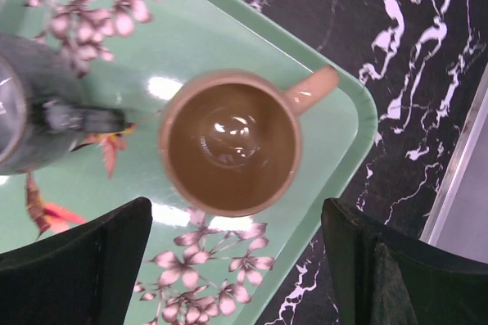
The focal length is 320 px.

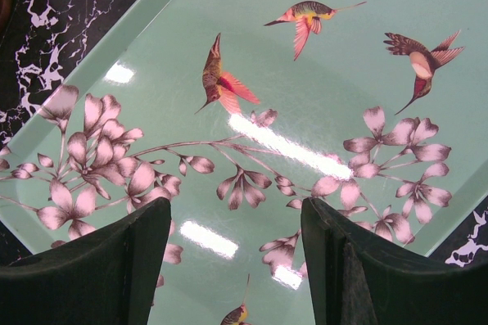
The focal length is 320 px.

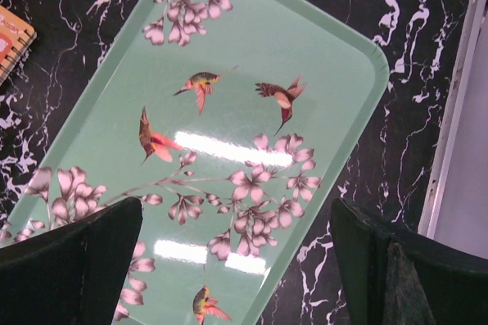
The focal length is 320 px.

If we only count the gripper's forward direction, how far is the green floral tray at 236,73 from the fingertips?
258 mm
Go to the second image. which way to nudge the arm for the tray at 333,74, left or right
Right
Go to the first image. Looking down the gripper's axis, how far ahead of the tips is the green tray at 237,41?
169 mm
